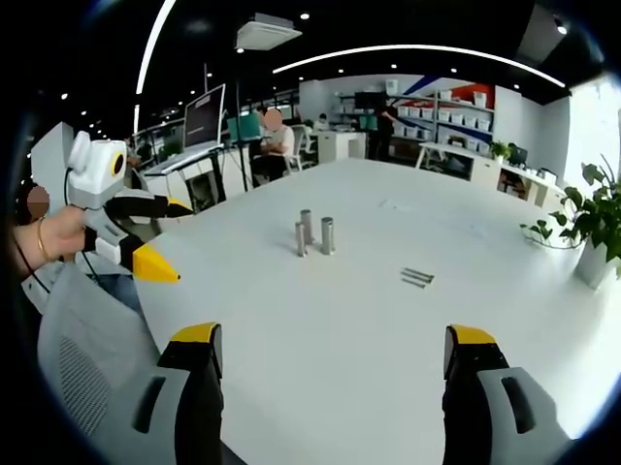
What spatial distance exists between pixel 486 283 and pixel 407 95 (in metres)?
5.797

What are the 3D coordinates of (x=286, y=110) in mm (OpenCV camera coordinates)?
(-1108, -3830, 5374)

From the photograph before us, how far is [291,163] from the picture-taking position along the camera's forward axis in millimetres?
2508

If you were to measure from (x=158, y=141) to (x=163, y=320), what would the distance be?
17.489 feet

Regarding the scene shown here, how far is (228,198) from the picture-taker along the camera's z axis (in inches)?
81.57

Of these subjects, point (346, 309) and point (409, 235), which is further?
point (409, 235)

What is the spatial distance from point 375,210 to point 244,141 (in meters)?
1.708

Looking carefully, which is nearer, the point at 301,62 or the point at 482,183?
the point at 482,183

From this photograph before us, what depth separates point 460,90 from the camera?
336.0 cm

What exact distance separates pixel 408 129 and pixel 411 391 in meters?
5.798

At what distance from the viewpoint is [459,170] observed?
3.758 metres

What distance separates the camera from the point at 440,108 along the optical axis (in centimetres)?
384.9

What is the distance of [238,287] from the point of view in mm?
295

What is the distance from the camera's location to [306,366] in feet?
0.623

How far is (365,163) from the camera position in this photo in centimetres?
103.5

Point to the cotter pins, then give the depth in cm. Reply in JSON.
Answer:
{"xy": [417, 277], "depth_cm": 30.2}

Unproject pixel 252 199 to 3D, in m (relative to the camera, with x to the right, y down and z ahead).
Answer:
(-0.221, -0.117, 0.615)

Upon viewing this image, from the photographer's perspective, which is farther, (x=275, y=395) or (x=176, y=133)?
(x=176, y=133)
